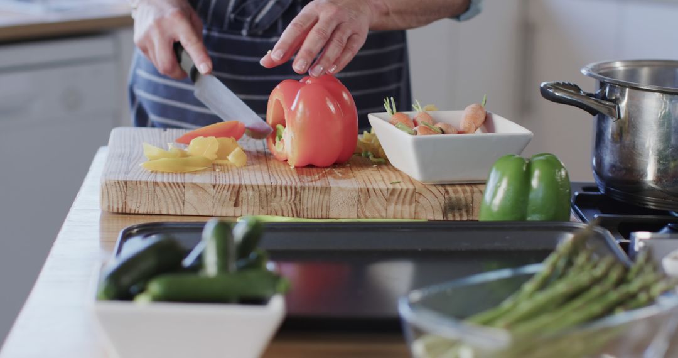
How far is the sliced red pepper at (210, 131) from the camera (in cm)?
147.0
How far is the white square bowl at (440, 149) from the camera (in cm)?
126.2
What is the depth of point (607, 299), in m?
0.703
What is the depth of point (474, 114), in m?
1.360
